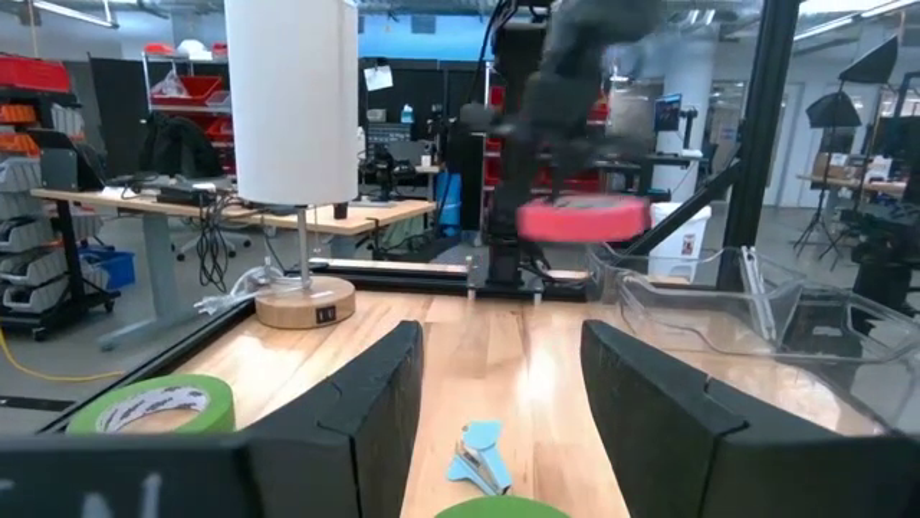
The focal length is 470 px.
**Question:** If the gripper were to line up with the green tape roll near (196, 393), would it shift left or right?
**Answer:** For the green tape roll near (196, 393), it's left.

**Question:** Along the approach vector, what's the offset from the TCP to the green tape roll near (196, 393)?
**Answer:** About 10.4 inches.

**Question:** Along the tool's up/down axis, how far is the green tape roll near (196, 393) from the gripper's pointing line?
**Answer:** 8.0 inches down in the tool frame.

